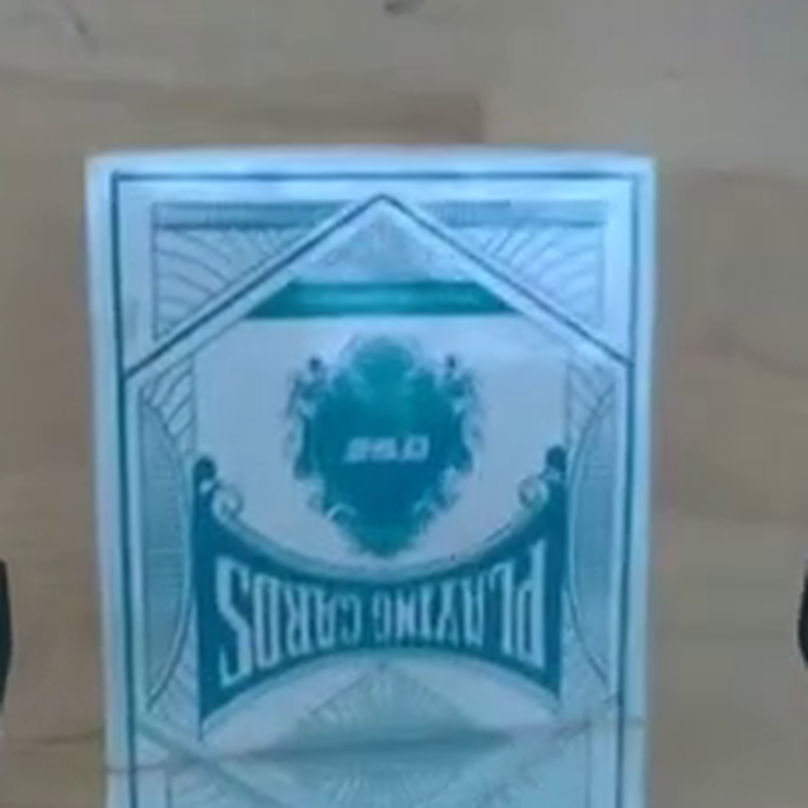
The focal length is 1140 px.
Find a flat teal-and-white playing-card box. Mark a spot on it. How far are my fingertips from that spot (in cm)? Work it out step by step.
Where the fingertips would meet: pixel (401, 591), depth ≈ 11.0 cm
Flat teal-and-white playing-card box: pixel (372, 529), depth ≈ 13.1 cm
Forward = object depth - fingertip depth = 13.1 - 11.0 = 2.1 cm
Right of the fingertips ≈ -0.1 cm
Down from the fingertips ≈ -0.3 cm
Straight-line distance = √(forward² + right² + down²) = √(2.1² + (-0.1)² + (-0.3)²) = 2.1 cm
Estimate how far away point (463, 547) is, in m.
0.133
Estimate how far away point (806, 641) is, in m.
0.107
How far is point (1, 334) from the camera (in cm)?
14.3
